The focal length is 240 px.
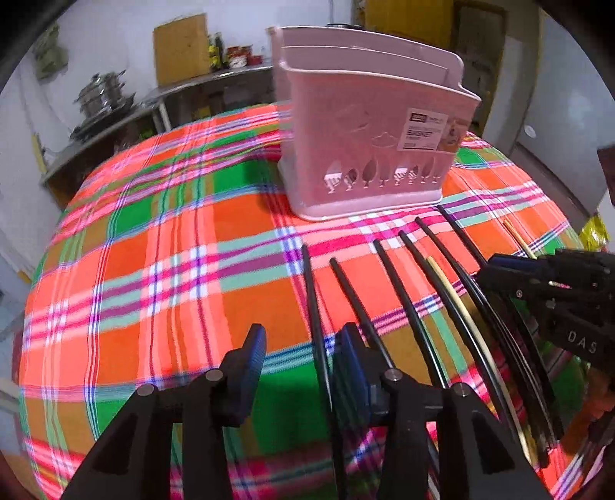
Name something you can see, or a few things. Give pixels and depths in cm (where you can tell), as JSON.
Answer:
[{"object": "cutting board", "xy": [180, 46]}, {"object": "pink chopstick basket", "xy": [365, 154], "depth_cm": 13.9}, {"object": "plaid tablecloth", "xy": [153, 276], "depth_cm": 14.5}]

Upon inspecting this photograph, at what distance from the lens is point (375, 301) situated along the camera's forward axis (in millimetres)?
135

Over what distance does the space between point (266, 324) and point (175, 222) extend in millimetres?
119

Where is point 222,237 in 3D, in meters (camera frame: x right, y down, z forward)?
(-0.059, -0.022, 0.162)

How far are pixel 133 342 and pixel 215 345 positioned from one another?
0.06 meters

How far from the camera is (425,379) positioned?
108mm

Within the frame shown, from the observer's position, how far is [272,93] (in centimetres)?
114.3

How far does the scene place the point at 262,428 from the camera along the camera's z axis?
0.10 m

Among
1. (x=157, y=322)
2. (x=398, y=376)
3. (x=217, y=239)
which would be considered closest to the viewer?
(x=398, y=376)

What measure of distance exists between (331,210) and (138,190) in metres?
0.21

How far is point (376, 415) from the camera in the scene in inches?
2.26

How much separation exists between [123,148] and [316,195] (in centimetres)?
118.6

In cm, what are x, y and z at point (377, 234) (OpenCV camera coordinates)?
(5.3, -2.5, 16.5)

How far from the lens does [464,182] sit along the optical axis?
8.24 inches

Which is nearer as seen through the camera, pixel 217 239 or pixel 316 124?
pixel 316 124

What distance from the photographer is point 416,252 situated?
0.15m

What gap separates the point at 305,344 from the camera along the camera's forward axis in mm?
122

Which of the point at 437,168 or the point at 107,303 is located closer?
the point at 107,303
